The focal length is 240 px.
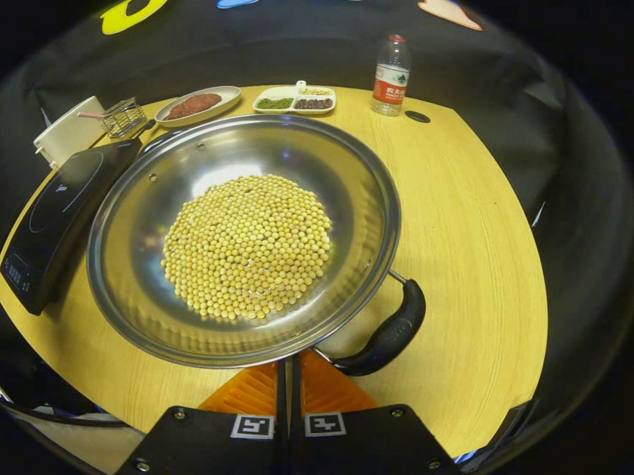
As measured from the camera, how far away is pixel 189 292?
0.171 meters

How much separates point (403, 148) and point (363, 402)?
14.76 inches

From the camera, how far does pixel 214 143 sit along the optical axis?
0.223 m

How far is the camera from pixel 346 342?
0.173 meters

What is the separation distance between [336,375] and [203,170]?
0.815 ft

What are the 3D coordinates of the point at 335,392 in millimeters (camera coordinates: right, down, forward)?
(12, 80, 86)

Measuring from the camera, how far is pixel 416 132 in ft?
1.229

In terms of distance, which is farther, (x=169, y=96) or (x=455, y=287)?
(x=169, y=96)

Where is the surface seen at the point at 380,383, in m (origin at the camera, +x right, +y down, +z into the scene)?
(0.057, 0.132, 0.154)

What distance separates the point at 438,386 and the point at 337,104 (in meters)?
0.547

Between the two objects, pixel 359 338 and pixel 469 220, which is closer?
pixel 359 338

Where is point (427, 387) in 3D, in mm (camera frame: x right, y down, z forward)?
(102, 142, 149)

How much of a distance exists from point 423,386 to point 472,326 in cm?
8.2

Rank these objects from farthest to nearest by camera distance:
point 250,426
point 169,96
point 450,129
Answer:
point 169,96, point 450,129, point 250,426

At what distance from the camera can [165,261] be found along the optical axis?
185 millimetres

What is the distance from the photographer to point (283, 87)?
0.458 metres

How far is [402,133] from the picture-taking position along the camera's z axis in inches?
14.46

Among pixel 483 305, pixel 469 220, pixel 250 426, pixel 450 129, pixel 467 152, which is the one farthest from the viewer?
pixel 450 129

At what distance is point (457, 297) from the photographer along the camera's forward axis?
7.85 inches

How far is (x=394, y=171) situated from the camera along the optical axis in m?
0.303

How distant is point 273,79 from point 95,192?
21.14 inches

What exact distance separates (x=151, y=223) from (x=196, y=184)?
6.9 centimetres

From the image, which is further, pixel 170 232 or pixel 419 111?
pixel 419 111
